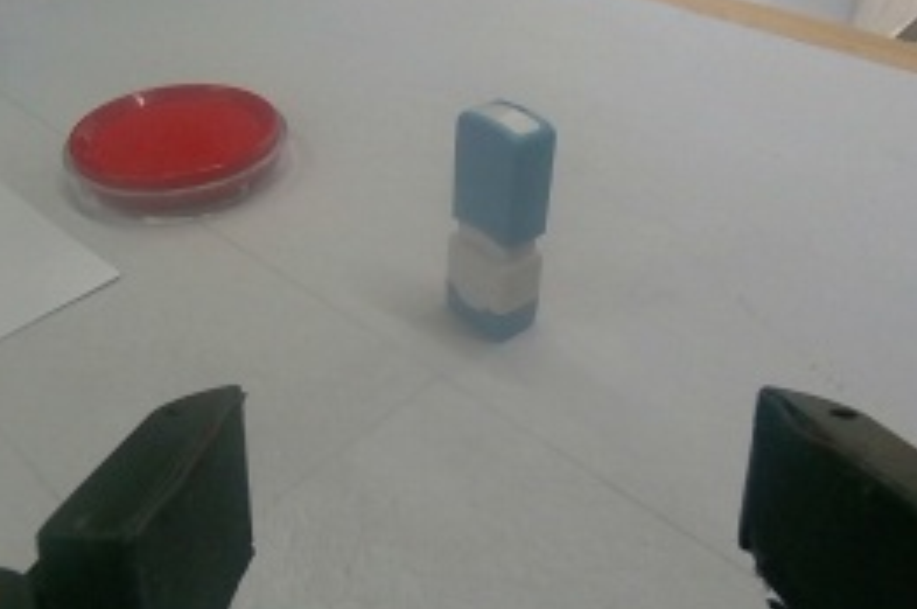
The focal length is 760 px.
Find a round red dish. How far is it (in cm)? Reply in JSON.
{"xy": [176, 145], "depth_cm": 27.4}
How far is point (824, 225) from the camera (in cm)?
25.9
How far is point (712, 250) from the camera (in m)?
0.249
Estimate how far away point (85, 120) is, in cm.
28.2
